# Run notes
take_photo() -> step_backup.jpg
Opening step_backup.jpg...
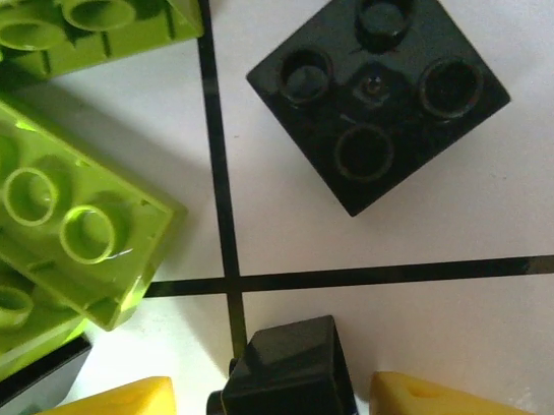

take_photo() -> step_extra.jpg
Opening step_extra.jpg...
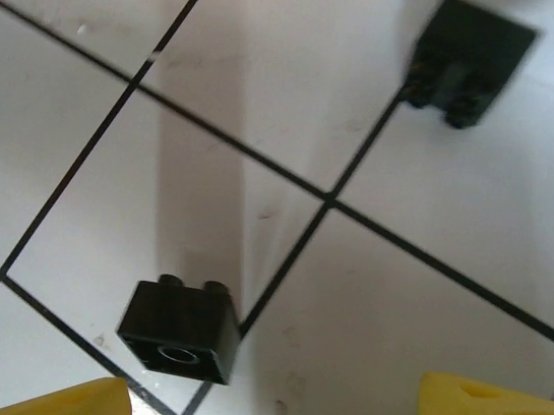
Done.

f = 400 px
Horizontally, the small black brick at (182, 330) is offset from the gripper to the left.
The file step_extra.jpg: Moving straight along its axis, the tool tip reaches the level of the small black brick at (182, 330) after 1 in.
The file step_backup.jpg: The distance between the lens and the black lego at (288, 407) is 3 in.
